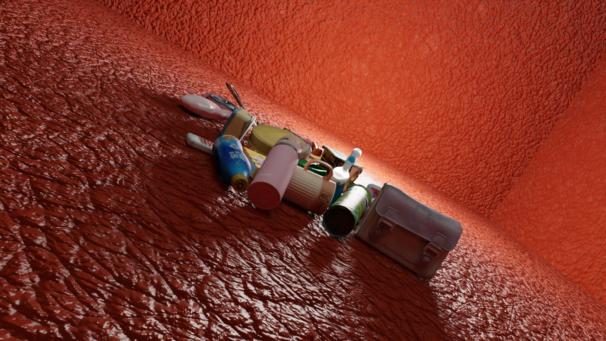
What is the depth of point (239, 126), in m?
1.18
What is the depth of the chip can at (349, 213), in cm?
100.2
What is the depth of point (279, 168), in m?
0.84
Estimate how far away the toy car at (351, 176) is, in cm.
143.3
